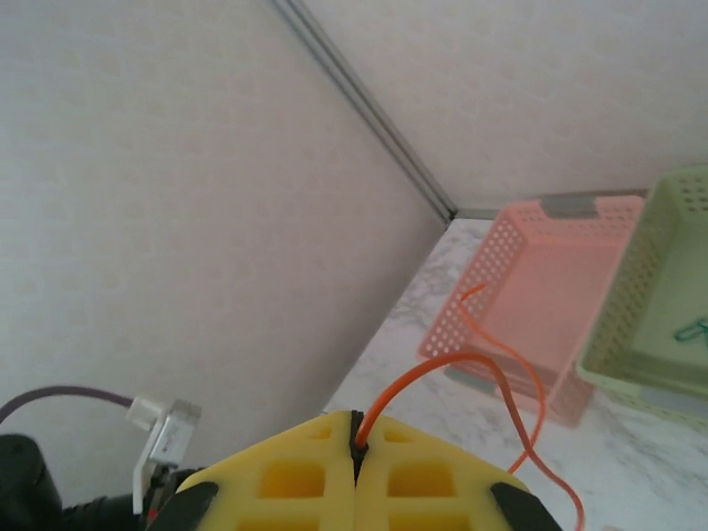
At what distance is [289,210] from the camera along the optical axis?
776mm

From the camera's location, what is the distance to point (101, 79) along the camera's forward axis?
0.596m

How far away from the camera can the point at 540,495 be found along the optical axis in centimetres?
47.0

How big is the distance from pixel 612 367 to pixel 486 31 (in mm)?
424

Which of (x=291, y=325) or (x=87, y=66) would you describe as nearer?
(x=87, y=66)

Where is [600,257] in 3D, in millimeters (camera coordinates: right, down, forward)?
(342, -16, 603)

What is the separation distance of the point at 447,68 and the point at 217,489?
664 mm

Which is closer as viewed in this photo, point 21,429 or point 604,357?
point 604,357

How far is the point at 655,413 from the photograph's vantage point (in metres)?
0.439

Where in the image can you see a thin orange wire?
[443, 360]

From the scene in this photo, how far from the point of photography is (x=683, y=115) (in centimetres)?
47.2

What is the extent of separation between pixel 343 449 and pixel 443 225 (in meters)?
0.934

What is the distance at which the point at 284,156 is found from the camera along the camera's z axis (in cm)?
75.9

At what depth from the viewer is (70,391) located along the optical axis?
587mm

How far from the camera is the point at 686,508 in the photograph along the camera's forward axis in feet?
1.270

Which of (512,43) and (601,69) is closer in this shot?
(601,69)

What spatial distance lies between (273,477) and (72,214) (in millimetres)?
653

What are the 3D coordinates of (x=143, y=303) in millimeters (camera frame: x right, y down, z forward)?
(-320, 53, 659)
